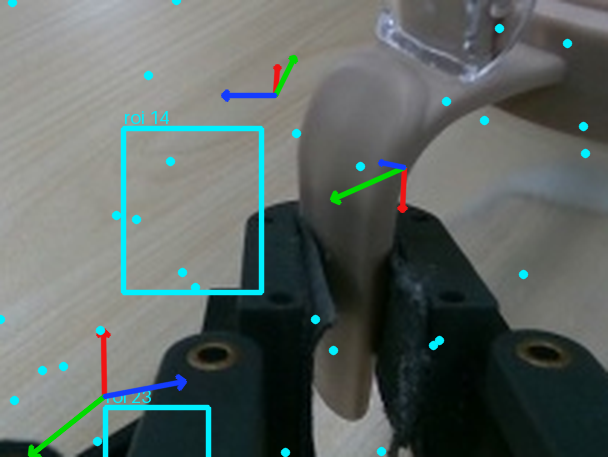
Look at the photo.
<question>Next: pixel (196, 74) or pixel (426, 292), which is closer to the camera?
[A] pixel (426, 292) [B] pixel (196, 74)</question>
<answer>A</answer>
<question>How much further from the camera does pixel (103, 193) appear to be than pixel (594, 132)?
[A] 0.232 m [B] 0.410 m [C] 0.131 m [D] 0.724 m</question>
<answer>C</answer>
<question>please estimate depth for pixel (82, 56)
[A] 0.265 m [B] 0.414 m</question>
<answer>A</answer>
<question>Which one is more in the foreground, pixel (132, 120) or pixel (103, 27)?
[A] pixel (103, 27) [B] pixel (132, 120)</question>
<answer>B</answer>
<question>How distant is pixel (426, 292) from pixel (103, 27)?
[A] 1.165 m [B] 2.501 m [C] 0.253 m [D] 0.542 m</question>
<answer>C</answer>
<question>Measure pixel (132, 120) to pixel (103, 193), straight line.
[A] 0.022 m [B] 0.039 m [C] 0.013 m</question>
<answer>B</answer>
